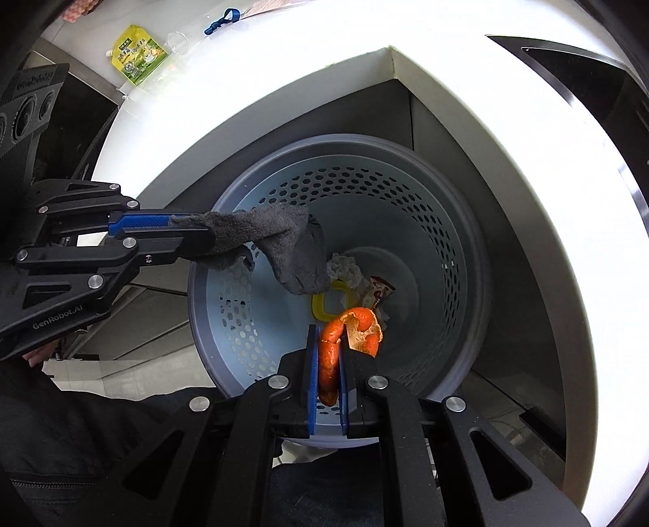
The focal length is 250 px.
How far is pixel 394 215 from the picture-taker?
0.281m

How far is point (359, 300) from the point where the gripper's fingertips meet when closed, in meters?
0.281

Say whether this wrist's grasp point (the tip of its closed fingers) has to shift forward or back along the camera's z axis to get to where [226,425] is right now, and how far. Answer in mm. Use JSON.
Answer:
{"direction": "back", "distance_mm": 66}

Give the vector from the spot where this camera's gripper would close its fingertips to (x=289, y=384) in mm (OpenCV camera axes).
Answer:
(-13, -1, -53)

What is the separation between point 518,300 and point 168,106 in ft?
1.368

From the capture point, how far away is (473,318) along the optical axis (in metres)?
0.144

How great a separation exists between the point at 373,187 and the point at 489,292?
0.161 metres

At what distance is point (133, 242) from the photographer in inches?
3.46

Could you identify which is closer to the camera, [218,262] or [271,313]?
[218,262]

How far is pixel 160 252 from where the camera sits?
0.326 feet

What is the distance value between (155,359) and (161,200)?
1353 mm

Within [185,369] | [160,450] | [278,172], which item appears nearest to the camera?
[160,450]

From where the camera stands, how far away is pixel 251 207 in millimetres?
252

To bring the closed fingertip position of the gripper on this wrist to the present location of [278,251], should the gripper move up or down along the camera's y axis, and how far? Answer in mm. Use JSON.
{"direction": "up", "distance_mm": 53}

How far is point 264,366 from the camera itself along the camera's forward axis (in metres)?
0.256

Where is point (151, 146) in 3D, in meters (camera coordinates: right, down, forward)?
(-0.191, -0.142, 0.195)

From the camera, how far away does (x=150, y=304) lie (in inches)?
18.36

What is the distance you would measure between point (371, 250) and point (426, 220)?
0.194 metres

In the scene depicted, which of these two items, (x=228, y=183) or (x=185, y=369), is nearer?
(x=228, y=183)

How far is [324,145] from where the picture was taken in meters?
0.202

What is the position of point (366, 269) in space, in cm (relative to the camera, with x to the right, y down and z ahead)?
(6.8, -1.2, 41.6)

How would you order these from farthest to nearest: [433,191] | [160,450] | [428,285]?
1. [428,285]
2. [433,191]
3. [160,450]

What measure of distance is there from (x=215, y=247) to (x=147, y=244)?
4.1 cm

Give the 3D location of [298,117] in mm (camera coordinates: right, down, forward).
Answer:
(-24, -138, 184)

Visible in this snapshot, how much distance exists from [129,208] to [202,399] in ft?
0.356

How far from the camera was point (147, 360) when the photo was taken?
1.114 m

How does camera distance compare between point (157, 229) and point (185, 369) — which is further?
point (185, 369)
